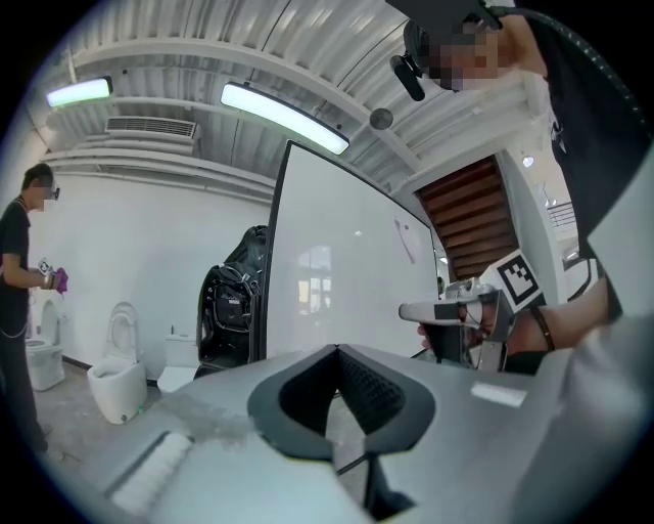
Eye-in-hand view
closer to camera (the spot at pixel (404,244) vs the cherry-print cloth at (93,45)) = not in the image
